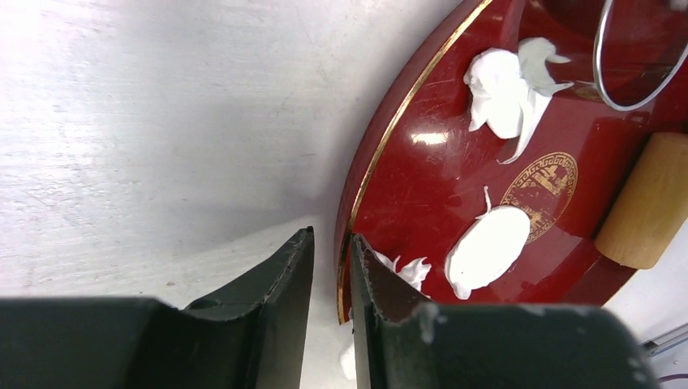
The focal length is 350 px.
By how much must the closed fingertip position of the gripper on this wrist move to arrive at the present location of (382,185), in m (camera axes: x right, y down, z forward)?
(0.024, -0.023, 0.019)

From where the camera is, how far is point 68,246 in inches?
5.01

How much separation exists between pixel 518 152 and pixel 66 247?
8.36 inches

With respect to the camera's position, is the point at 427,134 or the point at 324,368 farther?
the point at 324,368

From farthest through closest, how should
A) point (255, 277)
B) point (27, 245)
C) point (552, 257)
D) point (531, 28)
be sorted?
point (552, 257) > point (531, 28) > point (27, 245) > point (255, 277)

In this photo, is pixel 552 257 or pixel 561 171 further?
pixel 552 257

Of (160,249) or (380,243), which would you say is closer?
(160,249)

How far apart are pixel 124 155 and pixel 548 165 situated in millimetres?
222

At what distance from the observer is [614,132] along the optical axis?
8.84 inches

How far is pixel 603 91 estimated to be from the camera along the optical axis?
0.14 meters

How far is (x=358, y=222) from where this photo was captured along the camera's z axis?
17.1 centimetres

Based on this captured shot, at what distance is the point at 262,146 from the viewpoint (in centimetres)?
14.0

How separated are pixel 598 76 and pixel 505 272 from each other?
0.15m

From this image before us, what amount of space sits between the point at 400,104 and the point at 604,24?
82mm

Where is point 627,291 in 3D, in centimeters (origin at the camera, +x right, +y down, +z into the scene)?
(32.0, 10.3, 38.8)

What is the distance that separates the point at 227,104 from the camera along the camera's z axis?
0.415ft

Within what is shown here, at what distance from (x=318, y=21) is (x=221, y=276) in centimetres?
11.6

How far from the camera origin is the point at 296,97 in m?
0.14

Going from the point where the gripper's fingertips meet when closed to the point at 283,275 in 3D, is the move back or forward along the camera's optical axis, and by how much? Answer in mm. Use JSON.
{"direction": "back", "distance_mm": 56}

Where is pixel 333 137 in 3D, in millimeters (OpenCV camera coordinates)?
(-4, -26, 150)

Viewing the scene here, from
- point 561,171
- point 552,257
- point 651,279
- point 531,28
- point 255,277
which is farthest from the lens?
point 651,279

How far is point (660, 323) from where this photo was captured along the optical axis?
510mm

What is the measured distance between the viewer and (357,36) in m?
0.13

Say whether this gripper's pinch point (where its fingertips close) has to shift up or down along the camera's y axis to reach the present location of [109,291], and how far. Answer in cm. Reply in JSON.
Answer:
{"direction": "down", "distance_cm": 2.1}

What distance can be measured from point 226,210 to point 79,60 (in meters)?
0.07

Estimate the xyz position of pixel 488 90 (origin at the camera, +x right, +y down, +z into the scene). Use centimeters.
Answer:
(6.6, -4.9, 15.8)

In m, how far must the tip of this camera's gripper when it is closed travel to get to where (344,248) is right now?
0.008
